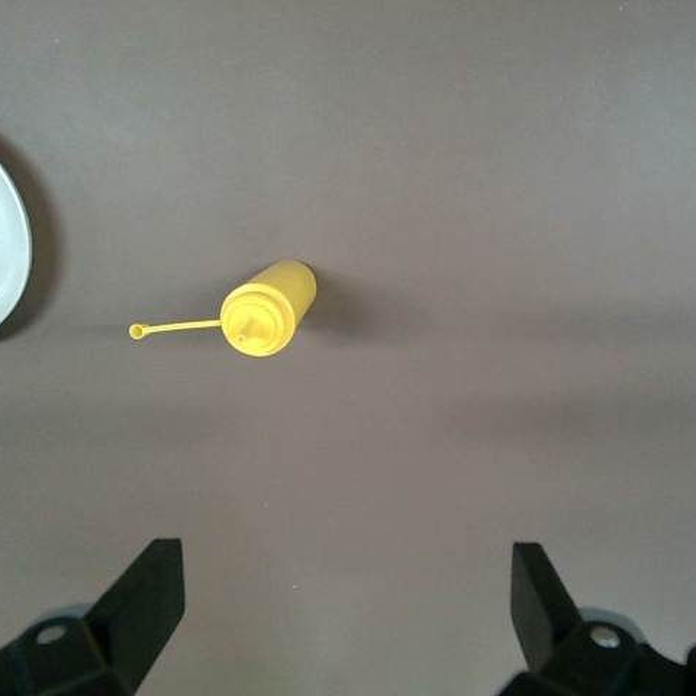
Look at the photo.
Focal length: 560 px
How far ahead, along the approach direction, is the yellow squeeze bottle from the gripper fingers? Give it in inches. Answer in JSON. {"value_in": 7.5}
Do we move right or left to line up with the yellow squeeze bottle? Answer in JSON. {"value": "left"}
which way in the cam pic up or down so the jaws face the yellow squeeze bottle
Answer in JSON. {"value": "up"}
